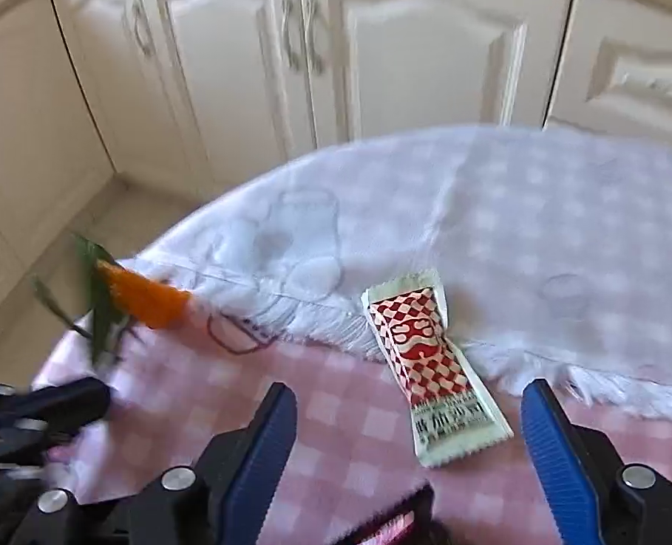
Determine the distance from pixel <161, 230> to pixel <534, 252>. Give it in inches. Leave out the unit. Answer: 49.0
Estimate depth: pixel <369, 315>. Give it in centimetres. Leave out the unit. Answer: 20.1
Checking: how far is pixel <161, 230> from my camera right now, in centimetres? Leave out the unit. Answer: 128.8
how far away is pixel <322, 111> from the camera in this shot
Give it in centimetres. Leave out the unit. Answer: 79.1
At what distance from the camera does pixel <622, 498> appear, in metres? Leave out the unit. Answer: 0.062
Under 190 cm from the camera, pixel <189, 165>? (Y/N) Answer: Y.
